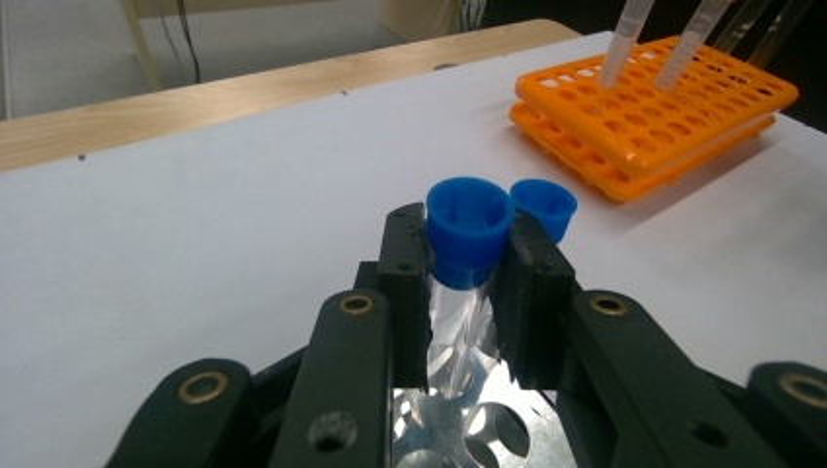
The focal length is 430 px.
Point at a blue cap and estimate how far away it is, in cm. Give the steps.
Pixel: (469, 205)
Endpoints: (466, 290), (472, 179)
Size in pixels = √((472 - 466)² + (290 - 179)²) = 111 px
Actual size ≈ 2.6 cm
Distance = focal length × actual size / size in pixels = 430 × 2.6 / 111 = 10.1 cm
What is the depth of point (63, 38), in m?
1.785
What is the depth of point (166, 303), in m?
0.214
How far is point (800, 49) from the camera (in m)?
0.828
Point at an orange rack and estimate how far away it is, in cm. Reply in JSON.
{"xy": [632, 133], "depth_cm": 28.6}
